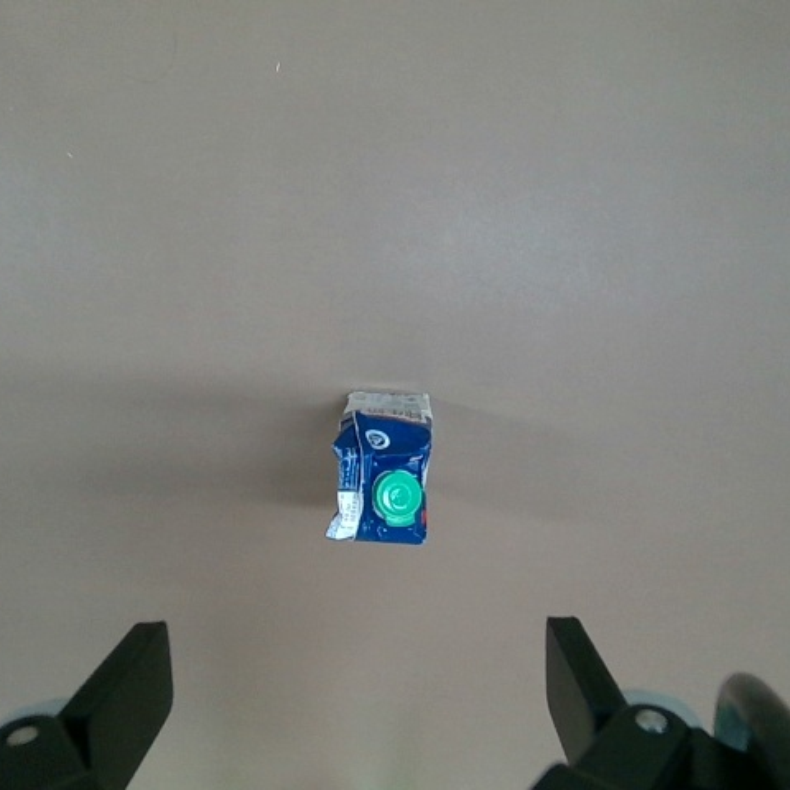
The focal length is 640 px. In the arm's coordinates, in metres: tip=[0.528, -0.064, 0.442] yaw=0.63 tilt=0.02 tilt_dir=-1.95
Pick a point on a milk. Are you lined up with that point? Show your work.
Milk: pixel (387, 489)
Where the gripper would land: (388, 435)
Error right in the picture ≈ -0.001 m
Error up in the picture ≈ -0.032 m
Picture right, in the arm's axes = (cos(yaw), sin(yaw)) = (cos(0.63), sin(0.63)) = (0.808, 0.589)
Picture up, in the arm's axes = (-sin(yaw), cos(yaw)) = (-0.589, 0.808)
Move = error right × picture right + error up × picture up = -0.001 × (0.808, 0.589) + (-0.032) × (-0.589, 0.808) = (0.018, -0.026) m
New position = tip + move = (0.528, -0.064) + (0.018, -0.026) = (0.546, -0.090) m
Distance to move = √(0.018² + (-0.026)²) = 0.032 m
Lined up (within 0.02 m)? 0.032 ≥ 0.02, so no
